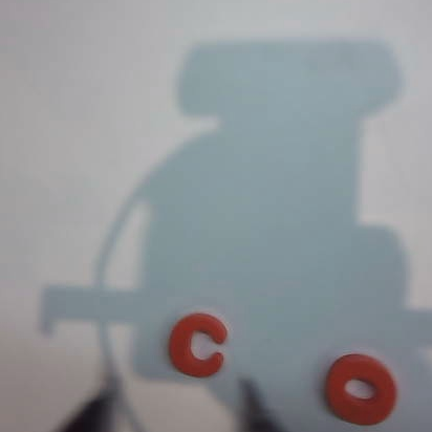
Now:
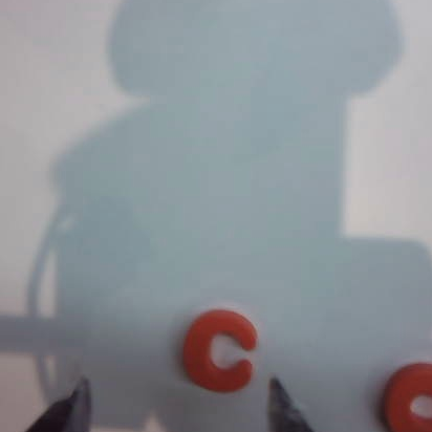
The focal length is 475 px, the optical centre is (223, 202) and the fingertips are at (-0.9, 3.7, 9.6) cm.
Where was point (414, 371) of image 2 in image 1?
[349, 361]
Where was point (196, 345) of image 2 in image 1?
[179, 340]
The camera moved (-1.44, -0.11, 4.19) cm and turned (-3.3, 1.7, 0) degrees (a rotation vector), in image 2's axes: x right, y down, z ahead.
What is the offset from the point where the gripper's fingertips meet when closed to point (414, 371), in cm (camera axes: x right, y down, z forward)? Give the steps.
Match in image 1: (349, 361)
Lens distortion: small
With the camera's turn undone = (349, 361) rotated by (3.3, -1.7, 0) degrees = (332, 330)
Disparity in x = 332 − 414 = -82 px
Pixels from centre = 332 − 223 = 109 px
Depth = (focal length × move right − pixels from centre × move ahead) ÷ disparity = (475 × (-1.44) − 109 × 4.19) ÷ (-82) = (-684 − 456.71) ÷ (-82) = -1140.71 ÷ (-82) = 13.9 cm
Right of the camera = (x − centre x) × depth ÷ focal length = (414 − 223) × 13.9 ÷ 475 = 5.6 cm
Down from the camera = (y − centre y) × depth ÷ focal length = (371 − 202) × 13.9 ÷ 475 = 4.9 cm
From the fingertips = (right, down, depth) − fingertips = (5.6, 4.9, 13.9) − (-0.9, 3.7, 9.6) = (6.5, 1.2, 4.3) cm
Would closing now pinch that exact spot? no
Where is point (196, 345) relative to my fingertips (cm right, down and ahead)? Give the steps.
Match in image 1: (179, 340)
Lens distortion: small
With the camera's turn undone = (179, 340) rotated by (3.3, -1.7, 0) degrees = (166, 311)
Disparity in y = 311 − 345 = -34 px
Pixels from centre = 311 − 202 = 109 px
Depth = (focal length × move down − pixels from centre × move ahead) ÷ disparity = (475 × (-0.11) − 109 × 4.19) ÷ (-34) = (-52.25 − 456.71) ÷ (-34) = -508.96 ÷ (-34) = 15.0 cm
Right of the camera = (x − centre x) × depth ÷ focal length = (196 − 223) × 15.0 ÷ 475 = -0.9 cm
Down from the camera = (y − centre y) × depth ÷ focal length = (345 − 202) × 15.0 ÷ 475 = 4.5 cm
From the fingertips = (right, down, depth) − fingertips = (-0.9, 4.5, 15.0) − (-0.9, 3.7, 9.6) = (0.0, 0.8, 5.4) cm
Would closing now pinch that exact spot? no
